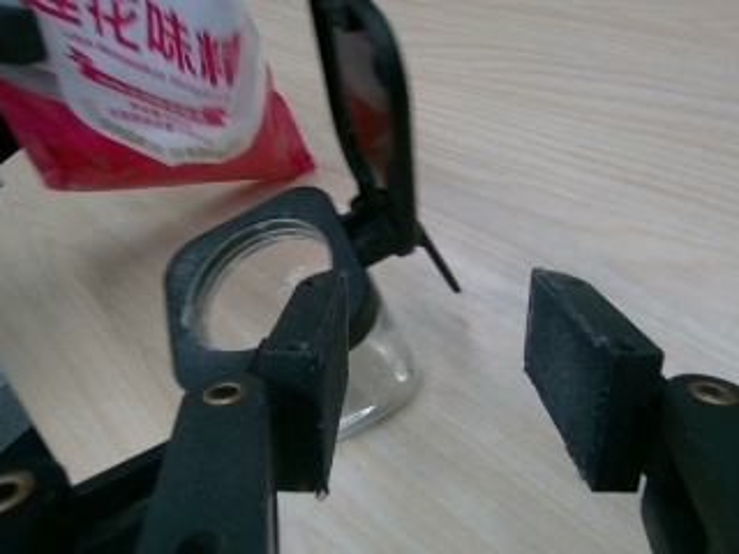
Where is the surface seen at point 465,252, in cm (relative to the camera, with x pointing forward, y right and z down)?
(26.2, 5.1, -1.3)

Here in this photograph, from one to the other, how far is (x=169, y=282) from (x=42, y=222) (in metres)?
0.274

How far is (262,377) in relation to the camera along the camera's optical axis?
0.246 feet

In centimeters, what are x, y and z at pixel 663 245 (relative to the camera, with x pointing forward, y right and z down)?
(22.9, 13.9, -1.5)

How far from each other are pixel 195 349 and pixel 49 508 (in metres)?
0.120

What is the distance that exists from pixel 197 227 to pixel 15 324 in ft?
0.446

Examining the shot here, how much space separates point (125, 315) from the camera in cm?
31.5

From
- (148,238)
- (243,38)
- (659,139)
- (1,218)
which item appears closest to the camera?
(243,38)

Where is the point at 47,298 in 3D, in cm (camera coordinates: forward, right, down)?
(34.8, -21.6, 1.5)

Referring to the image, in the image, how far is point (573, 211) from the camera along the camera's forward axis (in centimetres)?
25.5

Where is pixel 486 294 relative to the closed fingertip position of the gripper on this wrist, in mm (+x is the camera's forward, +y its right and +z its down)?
(133, 43, 2)

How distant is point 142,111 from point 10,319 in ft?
0.663

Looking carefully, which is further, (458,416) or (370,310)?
(458,416)

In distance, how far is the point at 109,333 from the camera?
1.021ft

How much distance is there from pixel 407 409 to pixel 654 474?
161 mm

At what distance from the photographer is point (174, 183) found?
0.298m

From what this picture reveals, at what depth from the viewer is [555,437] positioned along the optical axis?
0.654 feet

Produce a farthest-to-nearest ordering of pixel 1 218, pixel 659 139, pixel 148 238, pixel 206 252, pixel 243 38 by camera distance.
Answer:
pixel 1 218 → pixel 148 238 → pixel 659 139 → pixel 243 38 → pixel 206 252

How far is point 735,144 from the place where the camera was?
246mm

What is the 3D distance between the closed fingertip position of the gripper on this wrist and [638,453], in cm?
5.1

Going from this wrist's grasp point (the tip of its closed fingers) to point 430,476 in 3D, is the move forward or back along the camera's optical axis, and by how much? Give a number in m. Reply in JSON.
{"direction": "forward", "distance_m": 0.095}

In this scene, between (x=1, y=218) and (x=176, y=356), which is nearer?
(x=176, y=356)

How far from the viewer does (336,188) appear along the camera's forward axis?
320mm

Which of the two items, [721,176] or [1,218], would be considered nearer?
[721,176]

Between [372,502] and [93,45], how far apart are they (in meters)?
0.229

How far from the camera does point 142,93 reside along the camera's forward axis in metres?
0.235

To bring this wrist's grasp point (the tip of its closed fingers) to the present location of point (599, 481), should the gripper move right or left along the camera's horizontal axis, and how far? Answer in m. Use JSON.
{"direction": "right", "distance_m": 0.021}
